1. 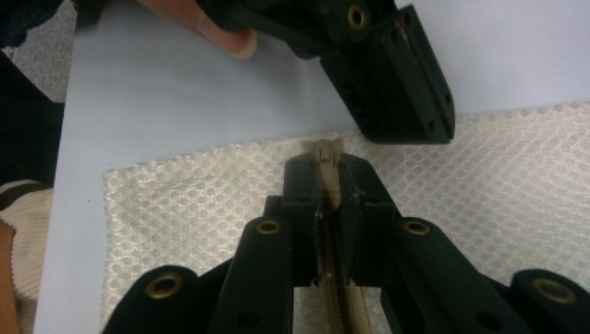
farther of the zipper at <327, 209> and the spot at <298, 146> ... the spot at <298, 146>
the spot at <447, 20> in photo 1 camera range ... 14 centimetres
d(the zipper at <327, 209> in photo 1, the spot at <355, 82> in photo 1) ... 4 centimetres
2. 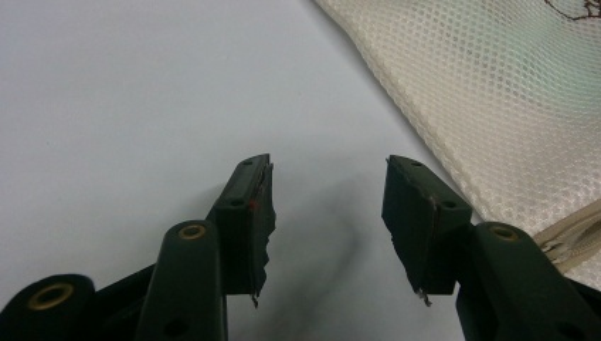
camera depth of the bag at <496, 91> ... 16 centimetres
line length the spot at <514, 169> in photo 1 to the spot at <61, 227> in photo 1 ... 18 centimetres
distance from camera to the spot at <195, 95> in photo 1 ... 13 centimetres
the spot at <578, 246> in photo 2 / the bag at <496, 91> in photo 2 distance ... 8 centimetres
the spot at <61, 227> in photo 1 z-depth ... 12 centimetres
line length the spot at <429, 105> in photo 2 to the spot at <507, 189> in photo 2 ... 5 centimetres
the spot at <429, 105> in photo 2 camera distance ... 15 centimetres
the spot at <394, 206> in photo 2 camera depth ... 9 centimetres
